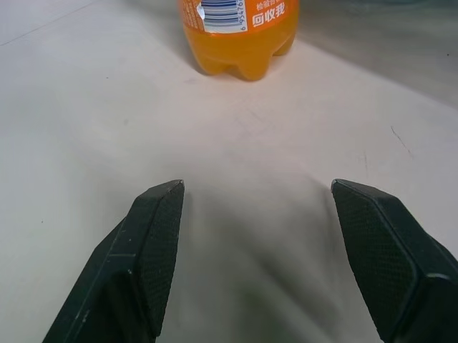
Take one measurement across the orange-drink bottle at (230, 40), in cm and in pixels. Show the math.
Actual span ≈ 5.4 cm
Opposite edges: (187, 40), (293, 40)
Span in the image = 293 − 187 = 106 px
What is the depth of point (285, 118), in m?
0.13
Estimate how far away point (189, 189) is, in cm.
11.5
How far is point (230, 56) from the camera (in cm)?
13.5
